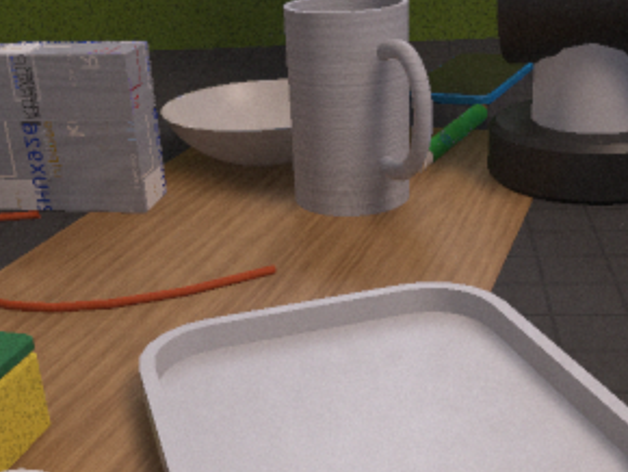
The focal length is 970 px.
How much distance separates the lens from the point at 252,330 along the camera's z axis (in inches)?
16.07

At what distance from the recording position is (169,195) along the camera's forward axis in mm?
606

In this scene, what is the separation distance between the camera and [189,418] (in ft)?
1.166

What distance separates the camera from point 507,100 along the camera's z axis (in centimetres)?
78.1

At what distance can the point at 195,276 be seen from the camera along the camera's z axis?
48.8 centimetres

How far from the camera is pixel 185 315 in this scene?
17.56 inches

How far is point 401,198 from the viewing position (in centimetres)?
56.7

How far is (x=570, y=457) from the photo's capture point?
0.320 m

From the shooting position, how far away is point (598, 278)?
1.513 feet
